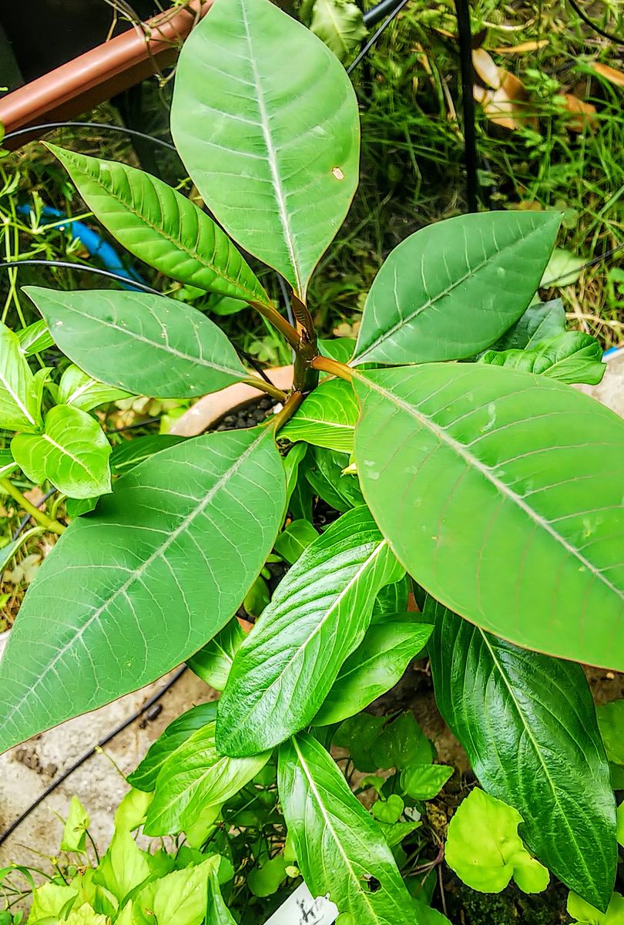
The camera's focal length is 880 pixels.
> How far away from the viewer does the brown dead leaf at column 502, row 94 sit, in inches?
The depth is 35.0in.
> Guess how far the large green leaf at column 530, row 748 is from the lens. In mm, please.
Maybe 441mm.
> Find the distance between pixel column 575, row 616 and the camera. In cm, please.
About 34.2cm from the camera.
